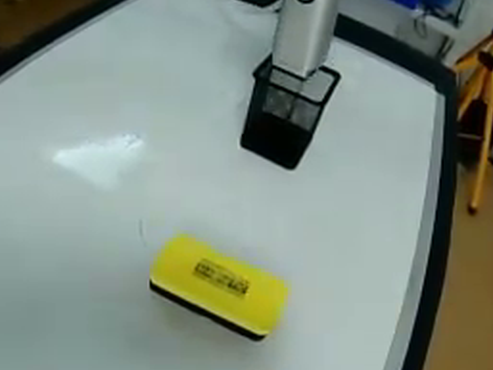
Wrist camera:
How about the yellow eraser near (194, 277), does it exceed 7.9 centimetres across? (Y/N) N
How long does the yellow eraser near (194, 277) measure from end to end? about 11.0 centimetres
